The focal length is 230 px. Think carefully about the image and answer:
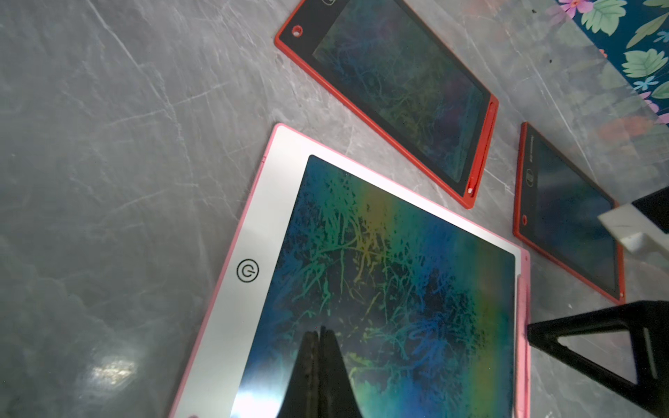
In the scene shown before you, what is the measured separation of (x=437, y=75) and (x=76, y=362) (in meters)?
0.326

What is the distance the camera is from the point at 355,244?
169 millimetres

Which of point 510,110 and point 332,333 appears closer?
point 332,333

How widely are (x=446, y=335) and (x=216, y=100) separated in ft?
0.765

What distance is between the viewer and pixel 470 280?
206mm

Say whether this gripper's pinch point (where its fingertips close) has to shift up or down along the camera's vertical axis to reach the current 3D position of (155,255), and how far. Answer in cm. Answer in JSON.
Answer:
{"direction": "up", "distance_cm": 2.7}

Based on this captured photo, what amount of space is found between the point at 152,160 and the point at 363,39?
19.0cm

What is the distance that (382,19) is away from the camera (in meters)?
0.222

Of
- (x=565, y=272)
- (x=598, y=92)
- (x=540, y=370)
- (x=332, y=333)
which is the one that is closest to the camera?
(x=332, y=333)

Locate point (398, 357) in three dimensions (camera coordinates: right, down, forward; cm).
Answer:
(5.0, 9.9, 16.6)

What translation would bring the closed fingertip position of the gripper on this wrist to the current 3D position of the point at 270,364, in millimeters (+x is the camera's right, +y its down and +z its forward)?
(-33, 34, 40)

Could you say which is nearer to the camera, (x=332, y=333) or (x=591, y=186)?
(x=332, y=333)

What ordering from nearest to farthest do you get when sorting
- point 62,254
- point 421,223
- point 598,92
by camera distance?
point 62,254
point 421,223
point 598,92

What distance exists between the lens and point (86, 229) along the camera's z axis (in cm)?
11.7

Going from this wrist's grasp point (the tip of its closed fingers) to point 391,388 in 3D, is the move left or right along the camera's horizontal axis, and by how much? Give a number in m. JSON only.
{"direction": "right", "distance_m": 0.044}

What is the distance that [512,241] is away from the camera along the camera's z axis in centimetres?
24.2

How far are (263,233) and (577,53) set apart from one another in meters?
0.580

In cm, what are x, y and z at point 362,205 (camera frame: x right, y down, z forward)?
(2.6, -0.2, 17.8)

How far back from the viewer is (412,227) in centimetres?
19.2

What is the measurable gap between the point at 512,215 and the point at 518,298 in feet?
0.259

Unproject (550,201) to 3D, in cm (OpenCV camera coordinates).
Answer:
(26.5, -0.8, 27.7)

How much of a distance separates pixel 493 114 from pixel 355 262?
23.5 cm

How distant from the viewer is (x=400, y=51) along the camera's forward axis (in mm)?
223

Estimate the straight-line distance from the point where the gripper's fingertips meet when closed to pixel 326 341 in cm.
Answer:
1.2

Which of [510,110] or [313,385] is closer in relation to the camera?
[313,385]

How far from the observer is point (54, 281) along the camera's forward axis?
4.29 inches

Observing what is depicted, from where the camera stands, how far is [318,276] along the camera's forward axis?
0.509 ft
